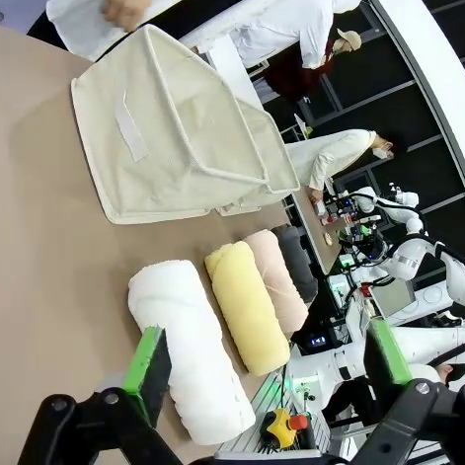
Confirm or deny: the yellow towel near 239,289 is wider than 1.4 in. Yes or no? Answer: yes
Which one is deeper in the image, the yellow towel near 239,289 or the white towel near 167,292? Answer: the yellow towel
Let me know the depth of the pink towel near 292,311. Answer: 28.3 in
What's the real length of the yellow towel near 239,289, longest dimension? Answer: 8.3 in
